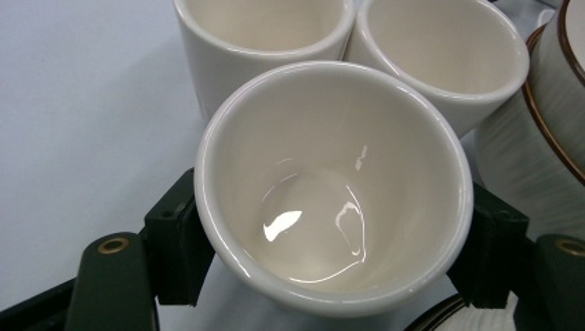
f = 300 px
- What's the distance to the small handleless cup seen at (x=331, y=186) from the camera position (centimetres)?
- About 11.1 cm from the camera.
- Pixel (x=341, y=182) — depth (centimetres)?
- It's about 11.0 cm away.
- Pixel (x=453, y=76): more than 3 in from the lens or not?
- yes
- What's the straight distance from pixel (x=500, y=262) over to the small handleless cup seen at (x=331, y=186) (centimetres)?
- It comes to 5.5 cm.
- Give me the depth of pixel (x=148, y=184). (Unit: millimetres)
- The depth is 139 mm.
